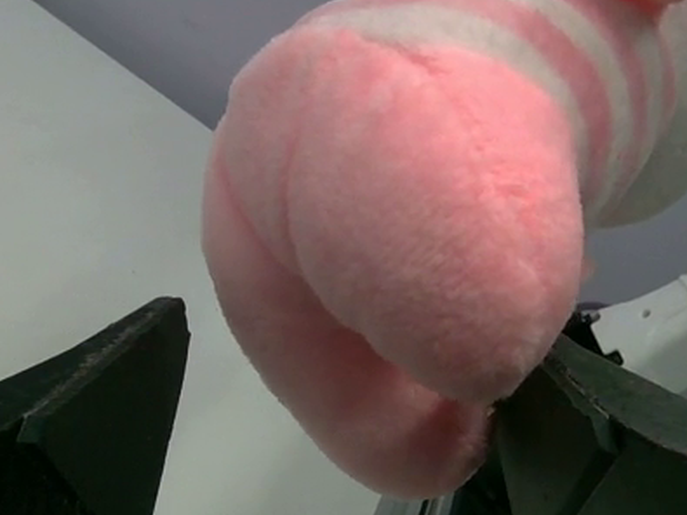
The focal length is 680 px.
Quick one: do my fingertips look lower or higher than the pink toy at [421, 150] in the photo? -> In the photo, the fingertips appear lower than the pink toy at [421, 150].
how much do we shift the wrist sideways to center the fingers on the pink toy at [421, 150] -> Maybe 13 millimeters to the right.
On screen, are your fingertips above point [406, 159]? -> No.
